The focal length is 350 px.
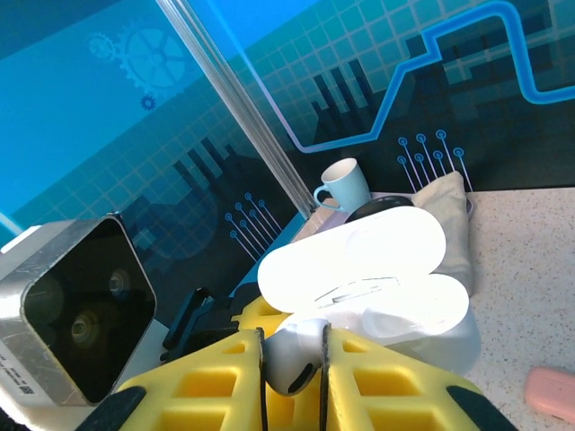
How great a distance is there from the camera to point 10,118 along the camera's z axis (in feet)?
1.88

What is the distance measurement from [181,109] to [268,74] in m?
0.20

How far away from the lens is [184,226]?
76.4 centimetres

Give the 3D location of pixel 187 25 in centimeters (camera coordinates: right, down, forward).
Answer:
(-21.5, -41.1, 74.0)

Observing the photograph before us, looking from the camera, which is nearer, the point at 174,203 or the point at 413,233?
the point at 413,233

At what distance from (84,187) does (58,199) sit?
0.05 m

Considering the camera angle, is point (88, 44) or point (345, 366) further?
point (88, 44)

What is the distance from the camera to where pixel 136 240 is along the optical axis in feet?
2.29

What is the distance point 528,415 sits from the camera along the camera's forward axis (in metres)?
0.34

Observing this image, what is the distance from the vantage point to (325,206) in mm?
834

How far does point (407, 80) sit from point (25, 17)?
648mm

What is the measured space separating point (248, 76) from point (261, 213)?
32.4cm

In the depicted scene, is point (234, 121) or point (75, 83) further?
point (234, 121)

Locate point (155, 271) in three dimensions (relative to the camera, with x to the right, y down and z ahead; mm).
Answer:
(-274, 108, 723)

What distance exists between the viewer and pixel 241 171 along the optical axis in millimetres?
854

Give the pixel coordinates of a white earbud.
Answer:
(289, 361)

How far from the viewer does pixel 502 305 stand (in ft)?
1.44

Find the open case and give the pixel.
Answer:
[377, 278]

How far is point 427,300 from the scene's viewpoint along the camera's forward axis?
9.4 cm
